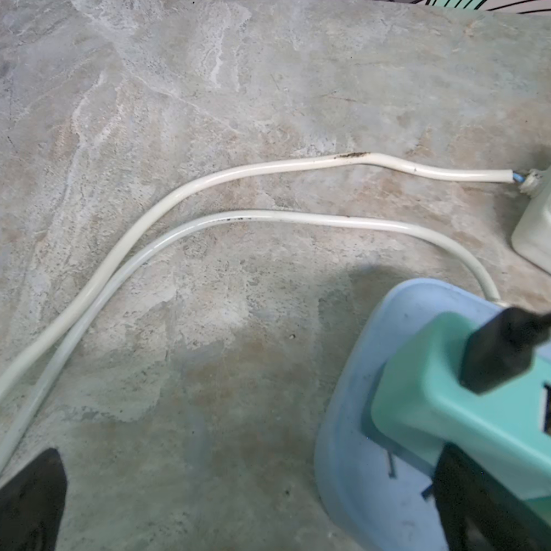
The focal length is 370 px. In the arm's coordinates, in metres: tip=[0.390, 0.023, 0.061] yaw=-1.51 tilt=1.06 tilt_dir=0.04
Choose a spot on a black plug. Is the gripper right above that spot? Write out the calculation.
Black plug: pixel (493, 340)
Going straight down, the gripper lands at: (245, 474)
Offset right in the image: about 0.049 m
Offset up in the image: about 0.016 m
Image right, in the arm's axes = (cos(yaw), sin(yaw)) = (cos(-1.51), sin(-1.51)) = (0.061, -0.998)
Image up, in the arm's axes = (-sin(yaw), cos(yaw)) = (0.998, 0.061)
Move = offset right * image right + offset up * image up = 0.049 * (0.061, -0.998) + 0.016 * (0.998, 0.061) = (0.019, -0.048) m
Goal = tip + move = (0.390, 0.023) + (0.019, -0.048) = (0.409, -0.025) m
Length of the move = sqrt(0.019^2 + (-0.048)^2) = 0.052 m
Lined up (within 0.02 m)? 0.052 >= 0.02, so no
